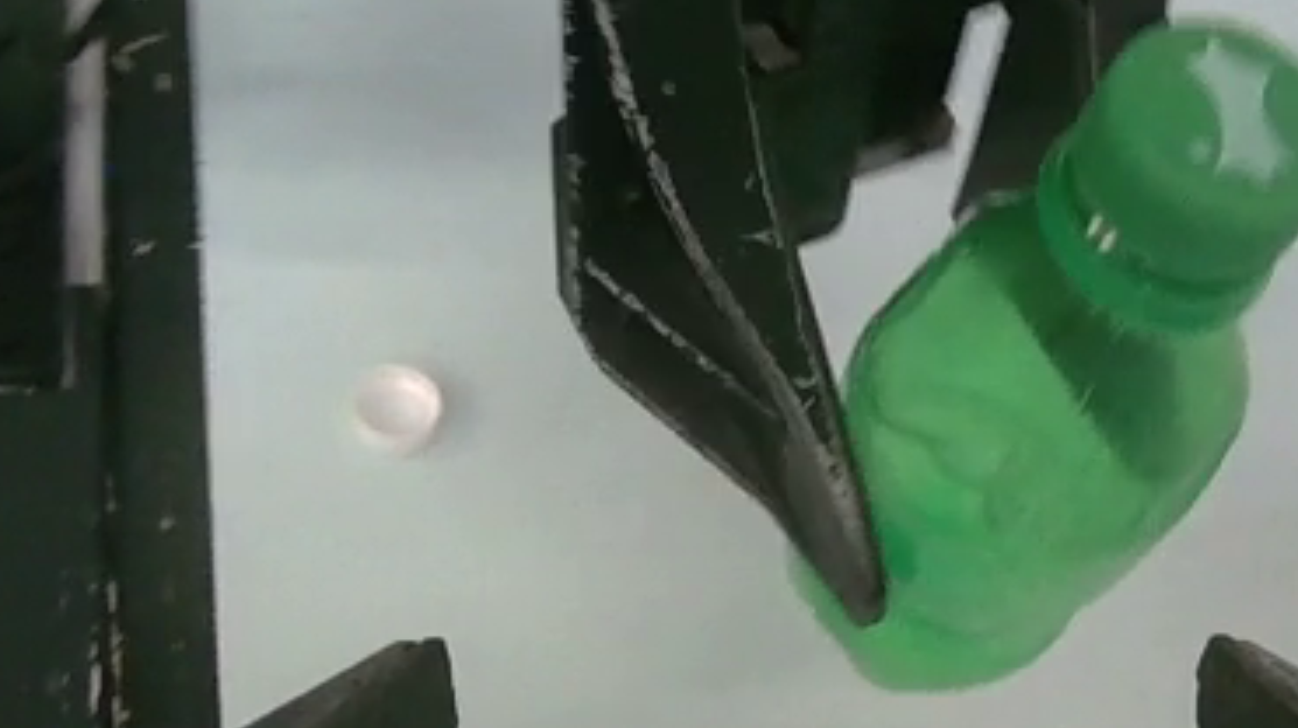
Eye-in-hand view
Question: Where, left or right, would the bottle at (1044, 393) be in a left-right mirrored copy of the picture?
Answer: left

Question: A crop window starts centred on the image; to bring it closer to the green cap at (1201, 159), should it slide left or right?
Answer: right

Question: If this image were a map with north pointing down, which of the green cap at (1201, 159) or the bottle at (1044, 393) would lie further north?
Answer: the bottle

